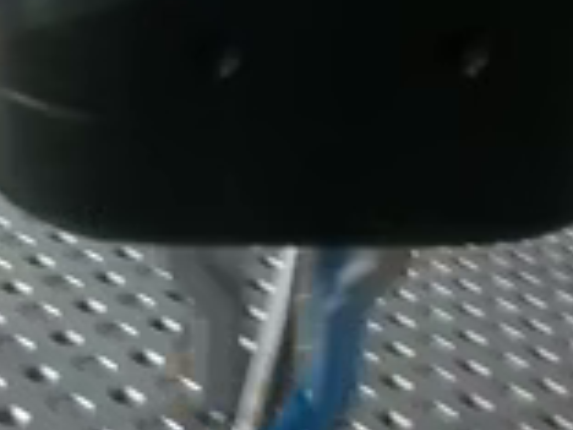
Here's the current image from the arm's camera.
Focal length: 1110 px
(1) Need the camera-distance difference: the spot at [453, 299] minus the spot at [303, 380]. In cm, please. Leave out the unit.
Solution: 7.3
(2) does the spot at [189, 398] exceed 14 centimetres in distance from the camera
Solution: Yep
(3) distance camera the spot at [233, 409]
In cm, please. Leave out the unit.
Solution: 24.7
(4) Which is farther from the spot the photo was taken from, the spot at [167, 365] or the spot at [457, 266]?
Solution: spot at [457, 266]
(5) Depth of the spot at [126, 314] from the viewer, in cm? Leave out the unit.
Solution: 28.0
